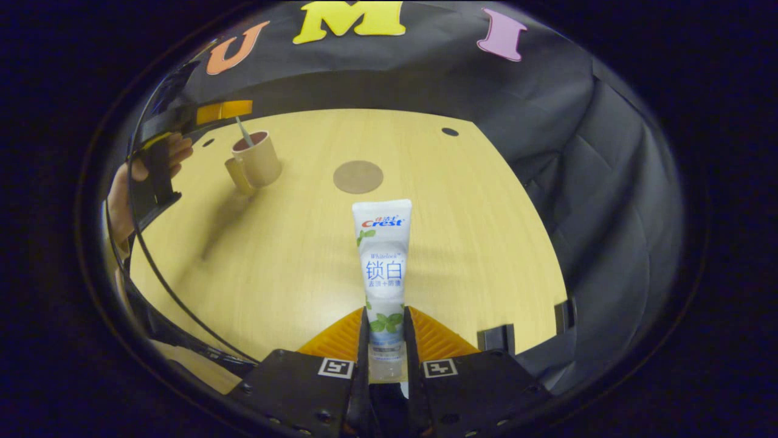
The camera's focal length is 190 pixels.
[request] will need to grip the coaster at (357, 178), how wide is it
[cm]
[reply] About 8.1 centimetres across.
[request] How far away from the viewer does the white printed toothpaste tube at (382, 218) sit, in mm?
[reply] 124 millimetres, roughly.
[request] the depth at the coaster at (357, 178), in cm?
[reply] Around 30.6 centimetres.
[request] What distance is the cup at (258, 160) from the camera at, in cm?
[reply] Close to 24.5 centimetres.
